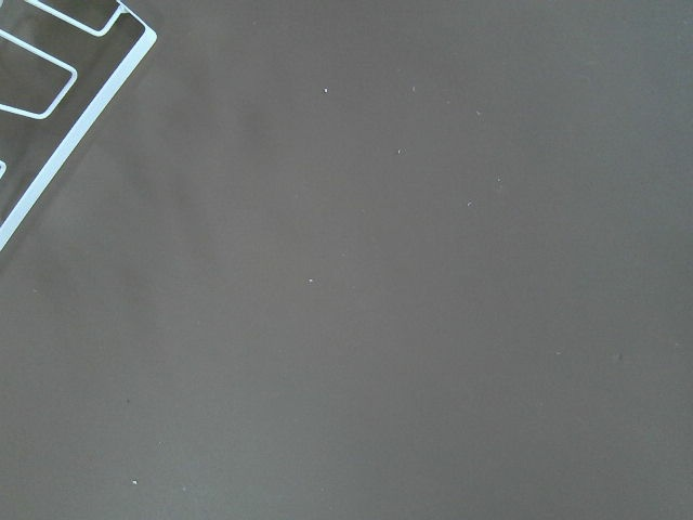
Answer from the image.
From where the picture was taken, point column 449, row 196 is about 0.35 m away.
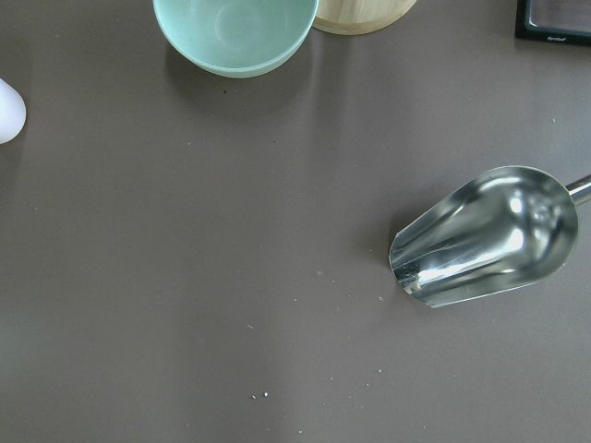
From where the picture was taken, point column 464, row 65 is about 0.39 m away.
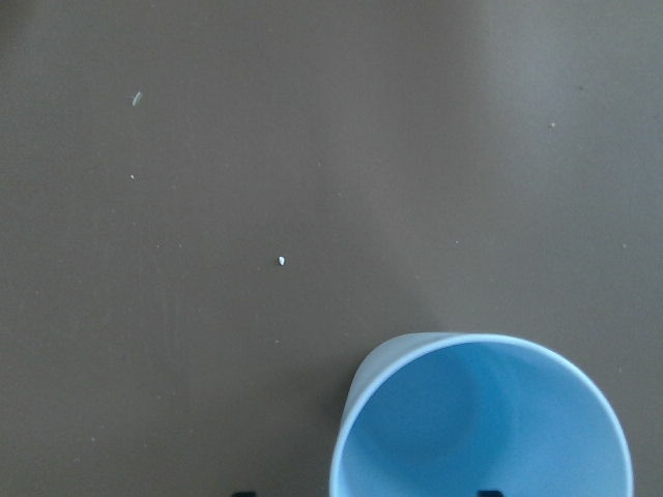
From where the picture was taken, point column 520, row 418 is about 0.19 m away.
